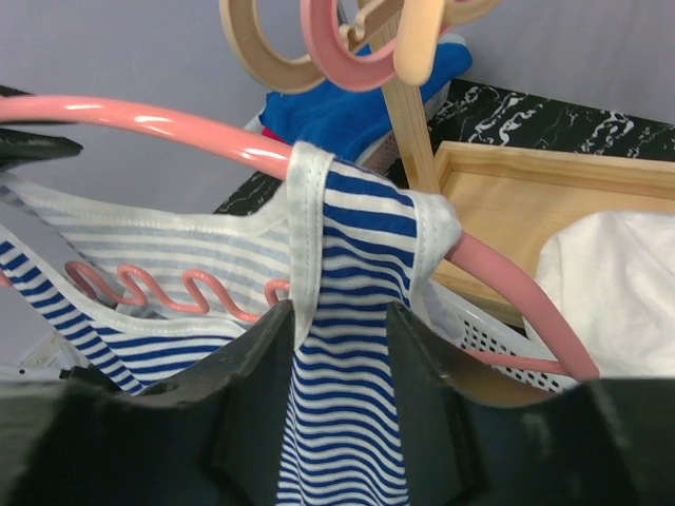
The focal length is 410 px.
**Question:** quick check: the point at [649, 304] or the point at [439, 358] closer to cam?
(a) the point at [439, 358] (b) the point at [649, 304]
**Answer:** (a)

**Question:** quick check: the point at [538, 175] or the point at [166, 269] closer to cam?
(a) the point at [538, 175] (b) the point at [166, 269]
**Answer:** (b)

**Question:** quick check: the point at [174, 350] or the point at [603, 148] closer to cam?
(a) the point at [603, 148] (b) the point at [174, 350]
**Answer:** (b)

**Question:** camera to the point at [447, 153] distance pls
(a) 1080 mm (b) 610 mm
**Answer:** (b)

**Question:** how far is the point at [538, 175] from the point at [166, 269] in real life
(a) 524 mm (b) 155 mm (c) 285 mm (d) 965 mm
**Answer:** (a)

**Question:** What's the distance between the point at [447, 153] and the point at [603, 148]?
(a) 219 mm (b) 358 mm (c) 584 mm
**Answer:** (a)

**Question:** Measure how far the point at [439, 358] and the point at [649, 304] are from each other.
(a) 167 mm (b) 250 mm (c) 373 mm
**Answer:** (c)

